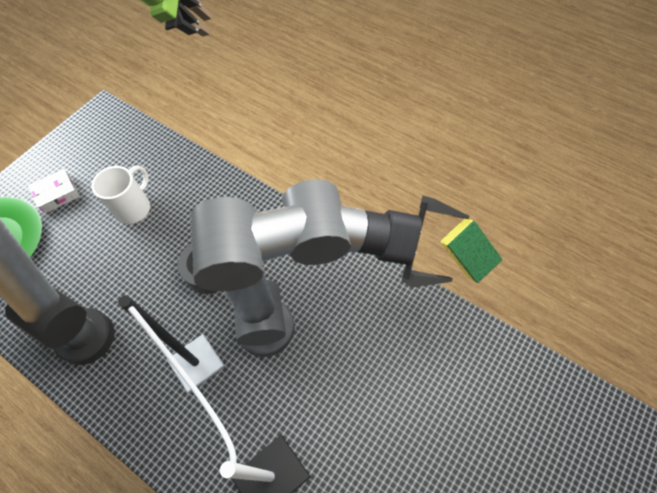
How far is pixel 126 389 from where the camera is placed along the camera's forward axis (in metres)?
0.906

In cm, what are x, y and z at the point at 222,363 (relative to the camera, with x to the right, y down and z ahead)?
(-20.9, 23.1, 91.0)

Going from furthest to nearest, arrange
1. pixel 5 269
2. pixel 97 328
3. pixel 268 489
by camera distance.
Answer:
pixel 97 328
pixel 268 489
pixel 5 269

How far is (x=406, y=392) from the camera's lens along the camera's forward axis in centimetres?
89.0

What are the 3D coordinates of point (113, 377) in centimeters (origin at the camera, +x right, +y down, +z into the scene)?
(-42.5, 25.9, 91.8)

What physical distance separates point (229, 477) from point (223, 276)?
0.767 ft

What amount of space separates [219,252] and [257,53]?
2.113 metres

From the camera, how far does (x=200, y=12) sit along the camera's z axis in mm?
825

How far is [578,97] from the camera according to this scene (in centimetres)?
221.5

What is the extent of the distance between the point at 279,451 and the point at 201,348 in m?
0.251

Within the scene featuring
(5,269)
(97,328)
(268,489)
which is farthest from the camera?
(97,328)

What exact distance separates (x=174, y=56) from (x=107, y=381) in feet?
6.512

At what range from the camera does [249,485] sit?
0.809 m

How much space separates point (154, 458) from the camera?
848mm

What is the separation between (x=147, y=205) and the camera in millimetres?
1086

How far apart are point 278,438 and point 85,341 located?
41.8 centimetres

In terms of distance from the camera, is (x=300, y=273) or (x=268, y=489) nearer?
(x=268, y=489)

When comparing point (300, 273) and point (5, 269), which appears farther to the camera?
point (300, 273)

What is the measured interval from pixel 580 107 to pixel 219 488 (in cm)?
223.7

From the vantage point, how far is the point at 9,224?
1.085 meters

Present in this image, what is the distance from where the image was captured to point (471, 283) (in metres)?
1.781

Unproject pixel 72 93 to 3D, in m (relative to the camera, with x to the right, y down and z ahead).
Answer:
(-1.268, -0.756, 2.304)
